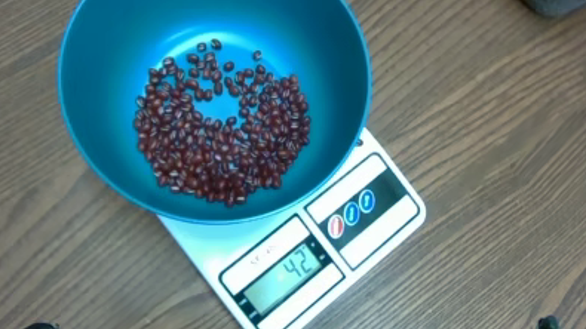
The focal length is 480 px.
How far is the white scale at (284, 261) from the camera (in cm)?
33.1
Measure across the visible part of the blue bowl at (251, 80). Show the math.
Physical size ≈ 16.7 cm
Edges: (58, 80), (370, 80)
Size in the image = 370 - 58 = 312 px
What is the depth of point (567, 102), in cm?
39.9
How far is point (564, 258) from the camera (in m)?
0.368
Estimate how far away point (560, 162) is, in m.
0.386
